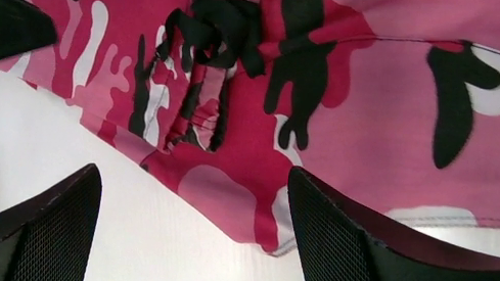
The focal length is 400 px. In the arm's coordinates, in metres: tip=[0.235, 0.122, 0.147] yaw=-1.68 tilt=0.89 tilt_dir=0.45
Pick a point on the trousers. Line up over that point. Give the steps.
Trousers: at (382, 13)
Going straight down, the gripper lands at: (299, 131)
Gap right in the picture ≈ 0.044 m
Gap up in the picture ≈ 0.067 m
Picture right, in the arm's axes = (cos(yaw), sin(yaw)) = (cos(-1.68), sin(-1.68)) = (-0.109, -0.994)
Picture up, in the arm's axes = (-sin(yaw), cos(yaw)) = (0.994, -0.109)
Move = gap right × picture right + gap up × picture up = 0.044 × (-0.109, -0.994) + 0.067 × (0.994, -0.109) = (0.062, -0.051) m
Goal = tip + move = (0.235, 0.122) + (0.062, -0.051) = (0.297, 0.071) m
Length of the move = √(0.062² + (-0.051)²) = 0.080 m
Already lined up (within 0.02 m)? 0.080 ≥ 0.02, so no
